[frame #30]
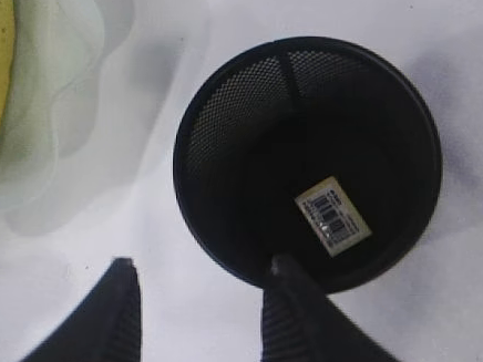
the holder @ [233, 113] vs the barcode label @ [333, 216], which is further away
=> The barcode label
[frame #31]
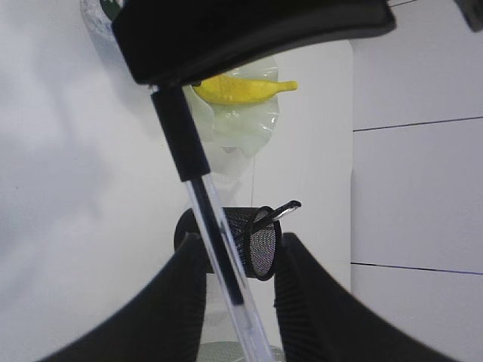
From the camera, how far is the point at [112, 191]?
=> 36.6 cm
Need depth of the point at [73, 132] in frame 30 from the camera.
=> 30.2 cm
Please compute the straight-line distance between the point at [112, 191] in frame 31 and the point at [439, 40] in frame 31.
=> 110.4 cm
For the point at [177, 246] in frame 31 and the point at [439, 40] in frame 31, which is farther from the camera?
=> The point at [439, 40] in frame 31
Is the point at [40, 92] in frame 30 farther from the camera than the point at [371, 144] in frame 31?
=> No
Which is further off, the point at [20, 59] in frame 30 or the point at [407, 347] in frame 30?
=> The point at [20, 59] in frame 30
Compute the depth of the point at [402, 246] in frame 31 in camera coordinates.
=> 102.6 cm
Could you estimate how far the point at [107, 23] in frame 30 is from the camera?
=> 30.8 cm
